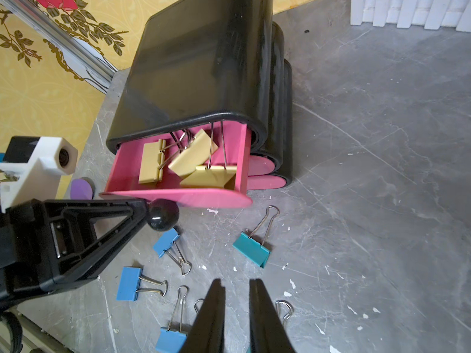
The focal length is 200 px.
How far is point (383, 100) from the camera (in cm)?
29.7
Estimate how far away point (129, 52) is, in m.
0.660
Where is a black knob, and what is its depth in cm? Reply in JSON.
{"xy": [164, 208], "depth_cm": 20.3}
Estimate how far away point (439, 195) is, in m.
0.233
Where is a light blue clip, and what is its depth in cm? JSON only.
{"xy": [257, 253], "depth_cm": 28.6}
